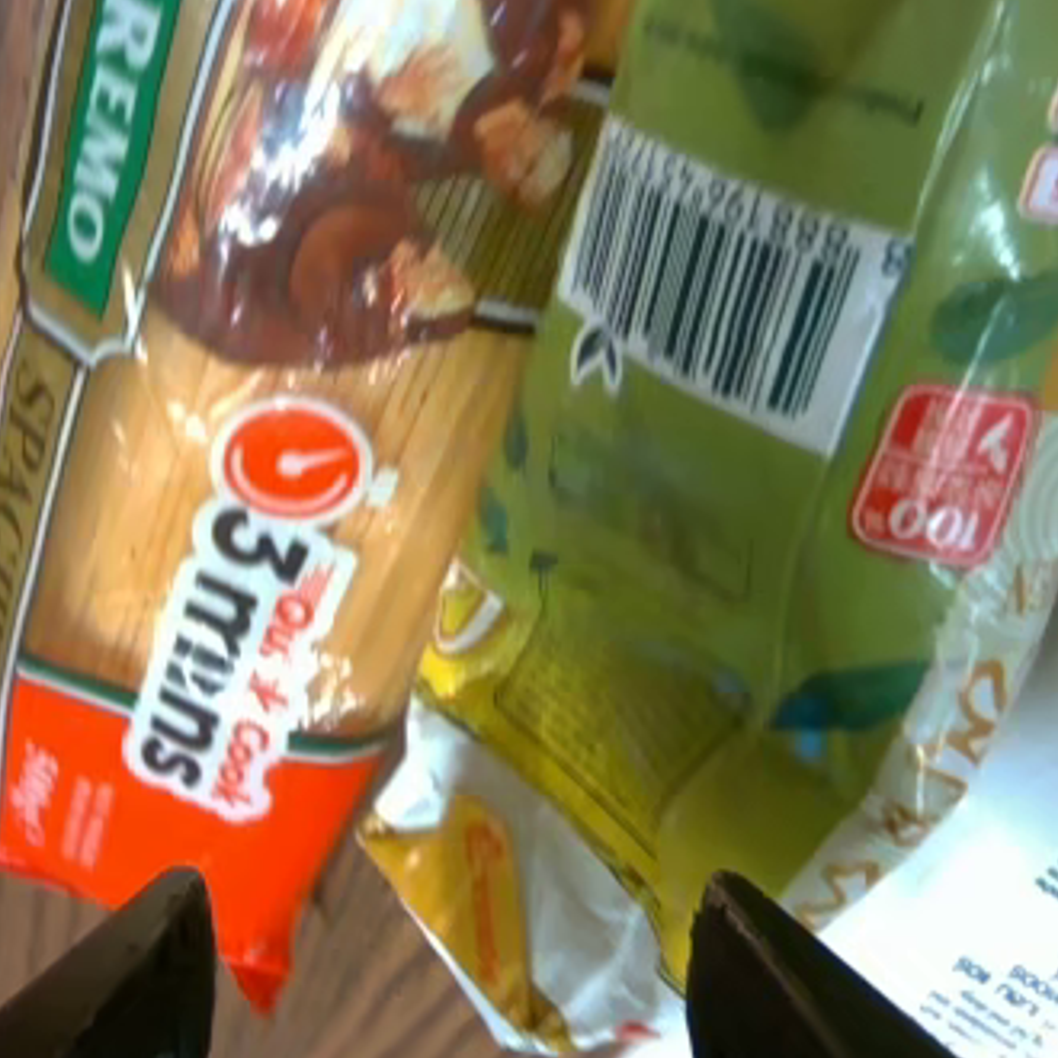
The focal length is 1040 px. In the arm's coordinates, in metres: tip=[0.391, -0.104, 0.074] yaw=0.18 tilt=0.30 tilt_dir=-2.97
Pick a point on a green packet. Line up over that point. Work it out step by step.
Green packet: at (915, 200)
Going straight down, the gripper lands at: (542, 698)
Offset right in the picture ≈ 0.031 m
Offset up in the picture ≈ 0.061 m
Picture right, in the arm's axes = (cos(yaw), sin(yaw)) = (cos(0.18), sin(0.18)) = (0.984, 0.179)
Picture up, in the arm's axes = (-sin(yaw), cos(yaw)) = (-0.179, 0.984)
Move = offset right * picture right + offset up * picture up = 0.031 * (0.984, 0.179) + 0.061 * (-0.179, 0.984) = (0.020, 0.066) m
Goal = tip + move = (0.391, -0.104) + (0.020, 0.066) = (0.411, -0.038) m
Distance to move = sqrt(0.020^2 + 0.066^2) = 0.069 m
Lined up before the move (within 0.02 m)? 0.069 >= 0.02, so no
